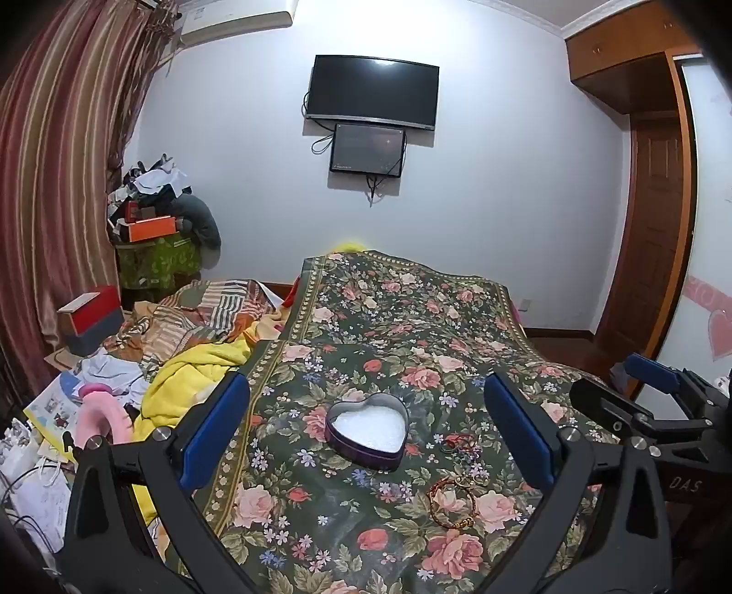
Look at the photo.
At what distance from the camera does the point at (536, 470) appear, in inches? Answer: 2.5 in
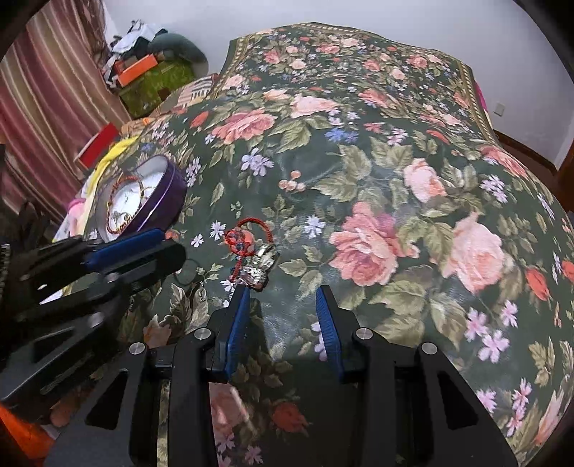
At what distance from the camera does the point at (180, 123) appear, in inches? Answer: 10.3 in
